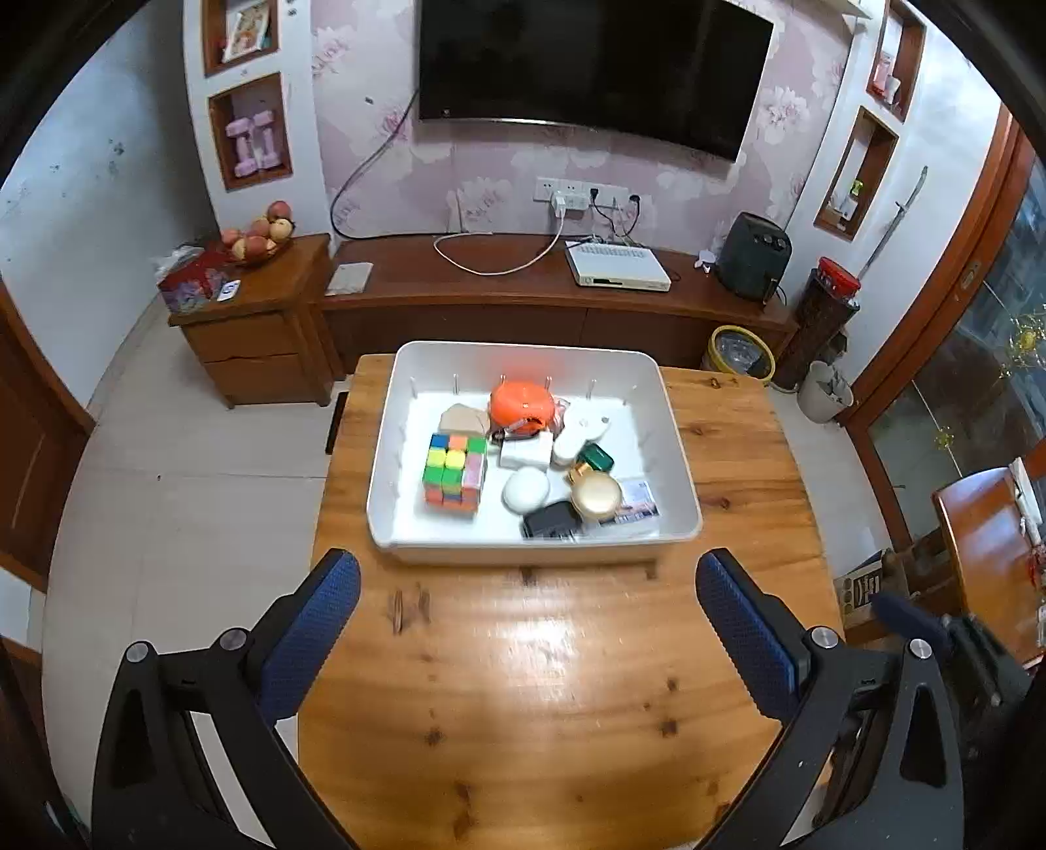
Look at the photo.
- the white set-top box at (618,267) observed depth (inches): 47.0
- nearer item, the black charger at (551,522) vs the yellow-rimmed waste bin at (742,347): black charger
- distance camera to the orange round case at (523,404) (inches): 17.5
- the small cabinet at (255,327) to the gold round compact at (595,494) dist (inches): 43.1
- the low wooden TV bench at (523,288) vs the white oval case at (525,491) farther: low wooden TV bench
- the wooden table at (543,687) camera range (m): 0.330
